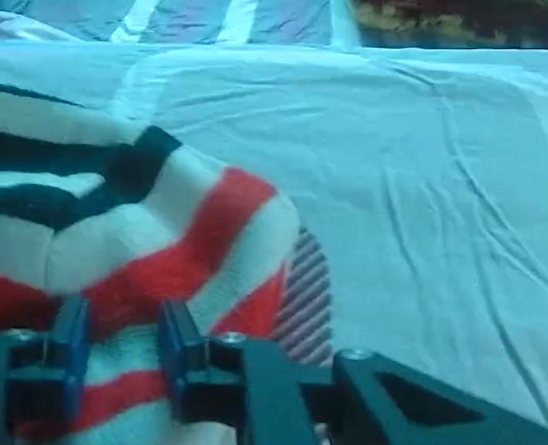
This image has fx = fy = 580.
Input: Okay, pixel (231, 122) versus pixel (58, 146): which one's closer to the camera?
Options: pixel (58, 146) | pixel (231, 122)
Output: pixel (58, 146)
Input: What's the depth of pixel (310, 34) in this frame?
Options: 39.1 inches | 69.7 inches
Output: 39.1 inches
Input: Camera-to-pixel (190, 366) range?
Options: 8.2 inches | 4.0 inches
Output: 4.0 inches
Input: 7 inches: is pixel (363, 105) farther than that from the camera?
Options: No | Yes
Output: Yes
